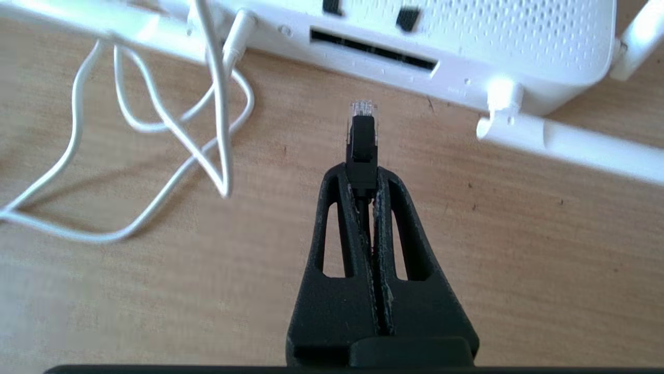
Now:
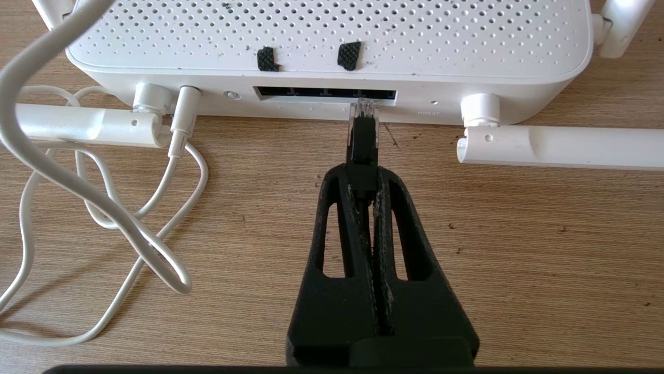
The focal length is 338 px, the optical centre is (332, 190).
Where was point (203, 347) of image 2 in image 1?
[236, 257]
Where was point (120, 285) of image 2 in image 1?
[157, 192]
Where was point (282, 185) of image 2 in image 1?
[324, 126]
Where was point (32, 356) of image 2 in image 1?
[61, 247]
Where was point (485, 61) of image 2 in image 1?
[526, 49]
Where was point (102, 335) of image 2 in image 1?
[135, 237]
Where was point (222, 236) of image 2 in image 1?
[262, 162]
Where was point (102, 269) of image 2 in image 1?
[139, 175]
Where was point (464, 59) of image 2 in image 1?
[510, 44]
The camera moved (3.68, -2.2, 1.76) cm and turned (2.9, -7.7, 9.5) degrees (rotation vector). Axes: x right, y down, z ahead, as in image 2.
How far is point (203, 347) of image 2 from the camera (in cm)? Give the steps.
Match in image 1: (236, 257)
Lens distortion: small
Corrected for the turn = (236, 257) rotated by (-2.9, 7.7, -9.5) degrees = (296, 284)
Parallax in x = 296 - 203 = 93 px
Pixels from centre = 296 - 332 = -36 px
Depth = (focal length * move right - pixels from centre * move ahead) / parallax = (338 * 3.68 - (-36) * 1.76) / 93 = (1243.84 - (-63.36)) / 93 = 1307.2 / 93 = 14.1 cm
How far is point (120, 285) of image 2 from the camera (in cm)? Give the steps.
Match in image 1: (157, 192)
Lens distortion: small
Corrected for the turn = (157, 192) rotated by (-2.9, 7.7, -9.5) degrees = (214, 232)
Parallax in x = 214 - 120 = 94 px
Pixels from centre = 214 - 332 = -118 px
Depth = (focal length * move right - pixels from centre * move ahead) / parallax = (338 * 3.68 - (-118) * 1.76) / 94 = (1243.84 - (-207.68)) / 94 = 1451.52 / 94 = 15.4 cm
